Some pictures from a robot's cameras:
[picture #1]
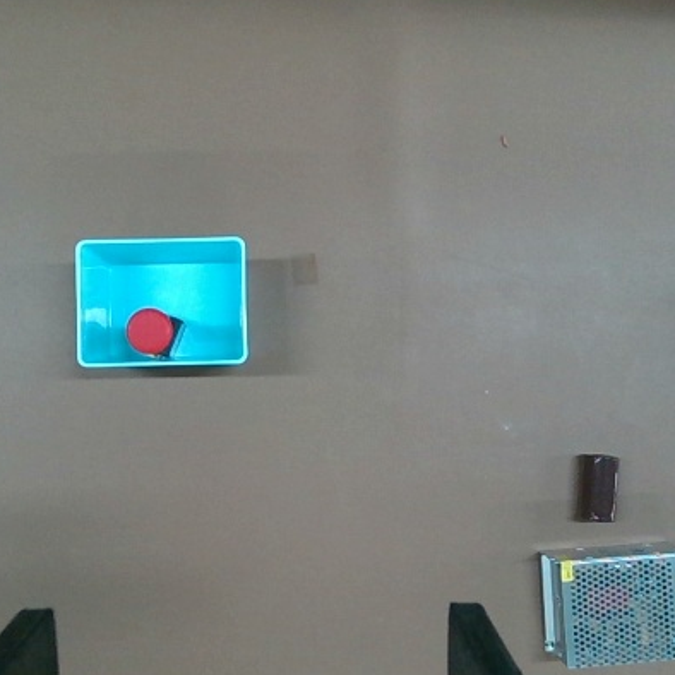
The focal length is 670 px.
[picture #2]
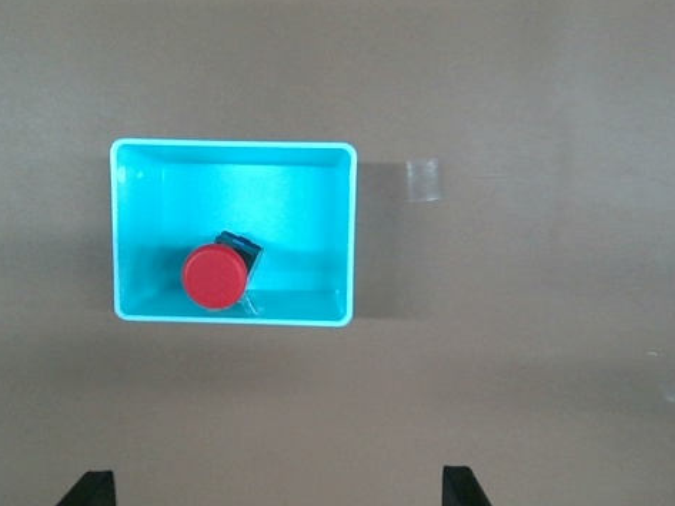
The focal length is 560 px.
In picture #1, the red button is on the left.
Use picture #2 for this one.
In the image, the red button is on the left.
